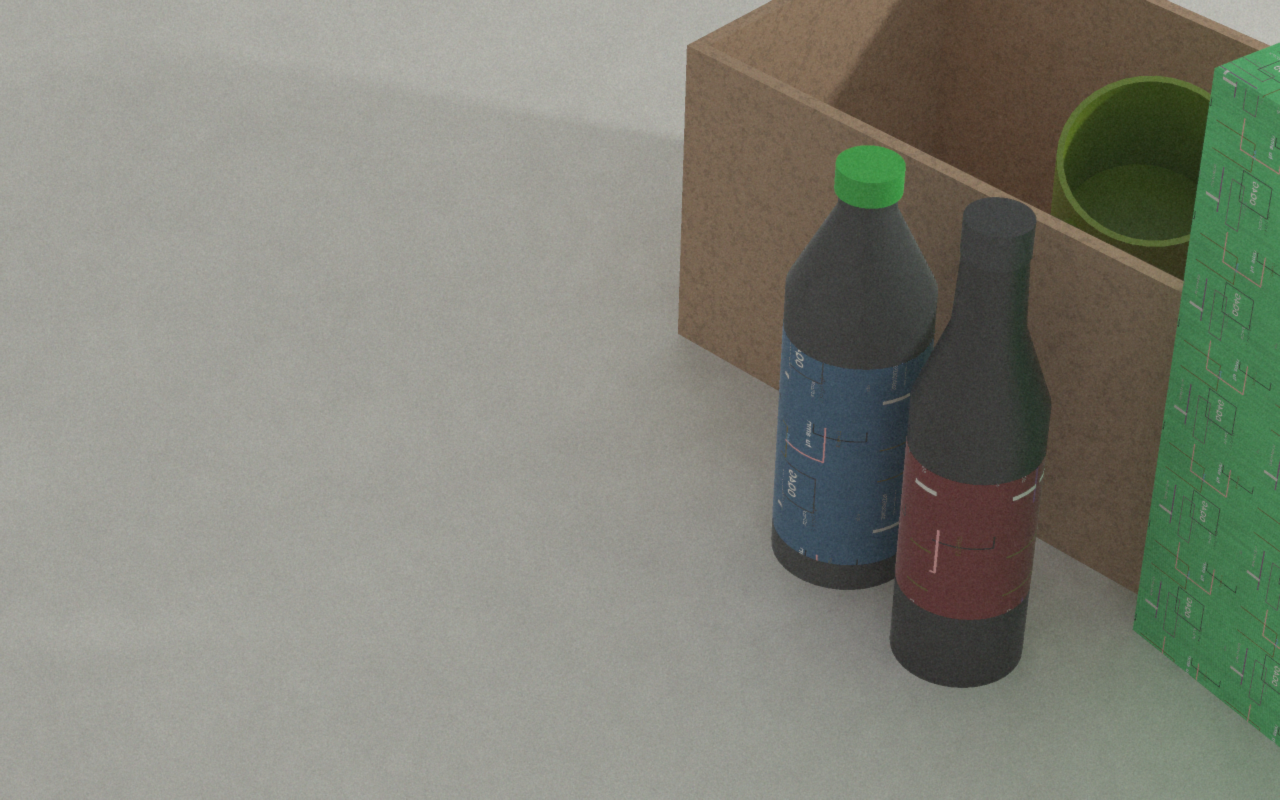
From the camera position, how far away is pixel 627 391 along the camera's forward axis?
160.1cm

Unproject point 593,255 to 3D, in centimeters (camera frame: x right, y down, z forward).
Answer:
(-2.5, -7.6, 169.6)

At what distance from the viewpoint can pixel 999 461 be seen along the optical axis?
53.31 inches

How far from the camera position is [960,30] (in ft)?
5.513

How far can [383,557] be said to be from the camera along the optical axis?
149.5 cm

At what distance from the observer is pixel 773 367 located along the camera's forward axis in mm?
1599

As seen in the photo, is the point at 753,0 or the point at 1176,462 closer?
the point at 1176,462

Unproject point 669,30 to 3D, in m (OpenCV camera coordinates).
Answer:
(0.017, -0.216, 1.884)

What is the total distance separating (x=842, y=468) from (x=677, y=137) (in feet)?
1.308

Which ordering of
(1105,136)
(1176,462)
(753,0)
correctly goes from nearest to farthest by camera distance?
(1176,462)
(1105,136)
(753,0)

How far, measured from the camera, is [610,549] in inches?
59.16

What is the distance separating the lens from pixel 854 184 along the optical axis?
1373 millimetres

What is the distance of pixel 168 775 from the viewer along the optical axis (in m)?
1.376

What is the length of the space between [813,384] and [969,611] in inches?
4.76

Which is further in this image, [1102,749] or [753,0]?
[753,0]

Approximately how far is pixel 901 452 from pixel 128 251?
1.542ft

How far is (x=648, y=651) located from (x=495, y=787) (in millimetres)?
110

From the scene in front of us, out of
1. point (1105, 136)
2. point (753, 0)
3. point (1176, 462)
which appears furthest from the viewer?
point (753, 0)

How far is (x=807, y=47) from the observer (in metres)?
1.602

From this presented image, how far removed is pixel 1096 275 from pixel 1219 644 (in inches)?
6.72

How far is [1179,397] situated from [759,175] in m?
0.263

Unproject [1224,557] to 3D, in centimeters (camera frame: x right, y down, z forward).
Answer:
(25.2, 6.8, 138.8)
